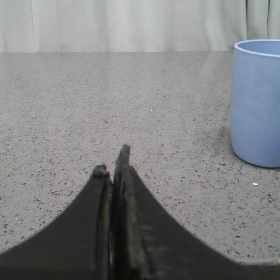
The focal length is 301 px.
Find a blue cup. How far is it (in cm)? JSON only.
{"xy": [271, 101], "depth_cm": 24.6}
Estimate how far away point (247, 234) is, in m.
0.207
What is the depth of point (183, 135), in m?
0.343
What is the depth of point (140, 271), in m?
0.061
